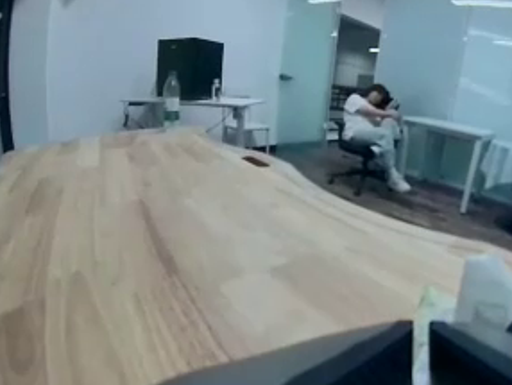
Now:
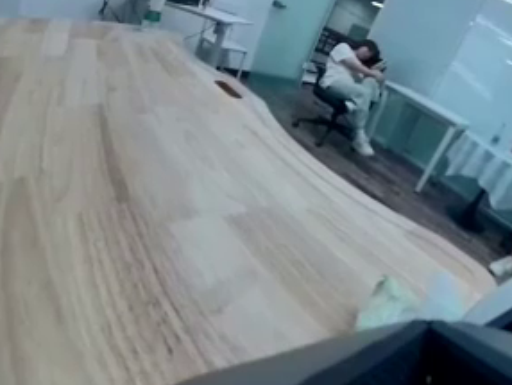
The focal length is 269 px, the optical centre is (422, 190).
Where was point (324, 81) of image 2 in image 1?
[346, 134]
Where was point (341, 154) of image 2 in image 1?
[381, 197]
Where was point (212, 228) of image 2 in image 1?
[258, 281]
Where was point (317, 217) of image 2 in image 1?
[357, 252]
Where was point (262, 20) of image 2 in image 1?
[274, 95]
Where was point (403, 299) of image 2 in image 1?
[441, 304]
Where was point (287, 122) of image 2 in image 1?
[321, 180]
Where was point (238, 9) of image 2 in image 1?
[250, 92]
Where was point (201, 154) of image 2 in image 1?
[240, 221]
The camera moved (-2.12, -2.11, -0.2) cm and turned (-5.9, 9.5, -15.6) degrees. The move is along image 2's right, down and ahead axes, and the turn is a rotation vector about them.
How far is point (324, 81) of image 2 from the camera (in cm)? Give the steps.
In image 1: (346, 134)
Lens distortion: too large to triangulate
Estimated depth ≈ 231.0 cm
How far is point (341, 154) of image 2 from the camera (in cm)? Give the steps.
In image 1: (381, 197)
Lens distortion: small
With the camera's turn undone = (381, 197) rotated by (5.9, -9.5, 15.6) degrees = (337, 151)
Disparity in x = 337 - 341 = -4 px, too small to triangulate
Estimated depth ≈ 245.9 cm
